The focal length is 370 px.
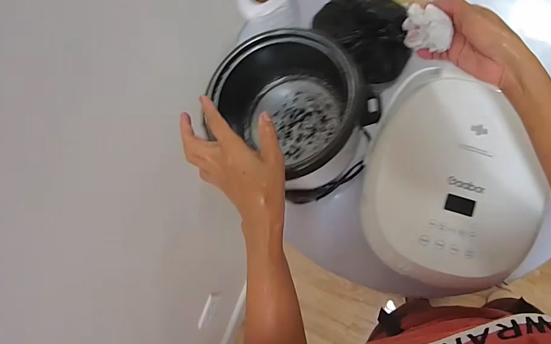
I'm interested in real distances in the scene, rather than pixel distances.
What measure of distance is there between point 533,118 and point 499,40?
0.081 m

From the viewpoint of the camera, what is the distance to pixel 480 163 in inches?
14.48

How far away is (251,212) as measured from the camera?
1.193 feet

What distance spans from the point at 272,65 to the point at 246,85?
0.054 meters

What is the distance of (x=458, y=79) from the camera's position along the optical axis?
39.8 cm

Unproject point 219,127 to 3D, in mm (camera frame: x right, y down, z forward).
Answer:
(-58, -45, 378)

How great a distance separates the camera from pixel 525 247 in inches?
13.46

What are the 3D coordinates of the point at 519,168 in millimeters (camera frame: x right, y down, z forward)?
(273, 0, 353)

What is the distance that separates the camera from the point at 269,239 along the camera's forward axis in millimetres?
362

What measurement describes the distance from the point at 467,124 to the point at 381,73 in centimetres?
23.3

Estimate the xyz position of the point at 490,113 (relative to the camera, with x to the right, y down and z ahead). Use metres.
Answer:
(0.249, -0.068, 0.375)

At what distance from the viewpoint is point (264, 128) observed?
39.4 cm

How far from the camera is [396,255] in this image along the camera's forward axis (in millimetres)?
400

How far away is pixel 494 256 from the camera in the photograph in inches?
13.80

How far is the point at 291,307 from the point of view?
1.278 feet
